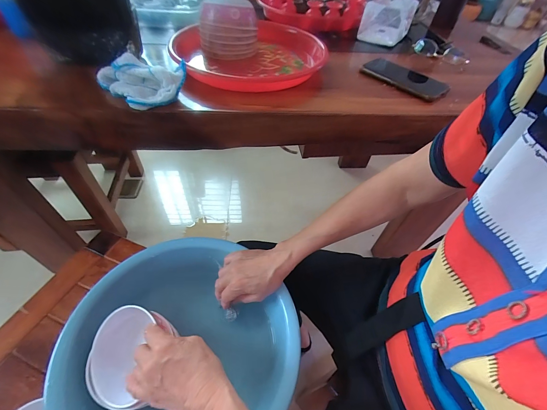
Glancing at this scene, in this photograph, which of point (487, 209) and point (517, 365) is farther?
point (487, 209)

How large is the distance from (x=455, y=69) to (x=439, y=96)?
179mm

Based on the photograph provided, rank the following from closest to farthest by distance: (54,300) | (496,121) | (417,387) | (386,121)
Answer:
(496,121) → (417,387) → (386,121) → (54,300)

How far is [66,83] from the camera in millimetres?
422

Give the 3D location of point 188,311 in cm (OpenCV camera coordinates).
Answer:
(-15.4, 19.3, 47.4)

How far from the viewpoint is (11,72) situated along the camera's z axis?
0.434m

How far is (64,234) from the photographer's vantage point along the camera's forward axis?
32.13 inches

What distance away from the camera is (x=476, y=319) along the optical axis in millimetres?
230

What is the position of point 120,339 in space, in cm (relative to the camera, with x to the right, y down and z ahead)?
(-22.2, 19.6, 38.0)

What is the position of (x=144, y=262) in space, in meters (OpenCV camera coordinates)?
(-0.214, 0.097, 0.437)

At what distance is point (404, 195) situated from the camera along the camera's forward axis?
377mm

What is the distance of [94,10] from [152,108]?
0.185 m

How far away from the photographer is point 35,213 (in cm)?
72.8

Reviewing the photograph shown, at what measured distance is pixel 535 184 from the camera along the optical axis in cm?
20.6

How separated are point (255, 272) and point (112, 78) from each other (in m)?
0.374

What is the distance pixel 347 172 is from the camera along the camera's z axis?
1459 millimetres

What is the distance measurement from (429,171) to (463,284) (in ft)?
0.474

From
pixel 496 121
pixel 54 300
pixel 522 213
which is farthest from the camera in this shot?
pixel 54 300

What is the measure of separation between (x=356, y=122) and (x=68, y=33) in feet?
1.608

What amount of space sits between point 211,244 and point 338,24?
0.664 metres

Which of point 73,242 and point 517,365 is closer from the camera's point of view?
point 517,365

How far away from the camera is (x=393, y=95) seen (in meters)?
0.472

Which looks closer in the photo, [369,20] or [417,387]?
[417,387]
